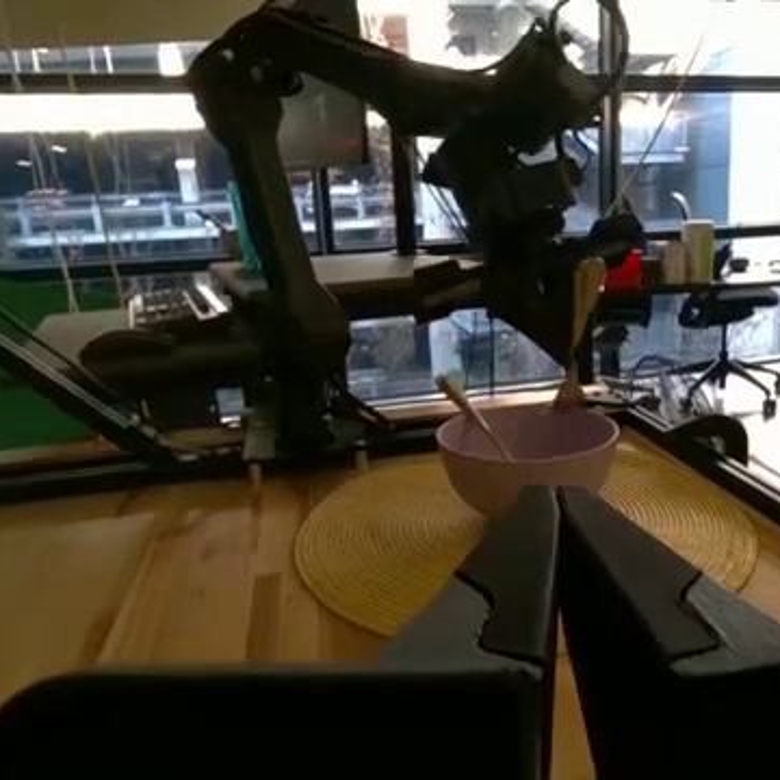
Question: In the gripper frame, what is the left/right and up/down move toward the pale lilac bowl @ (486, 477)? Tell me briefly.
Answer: You'd move 1.9 cm to the left and 18.8 cm down.

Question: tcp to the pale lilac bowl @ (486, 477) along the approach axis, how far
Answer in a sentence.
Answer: The fingertips would come level with the pale lilac bowl @ (486, 477) after a forward move of 37.4 cm.

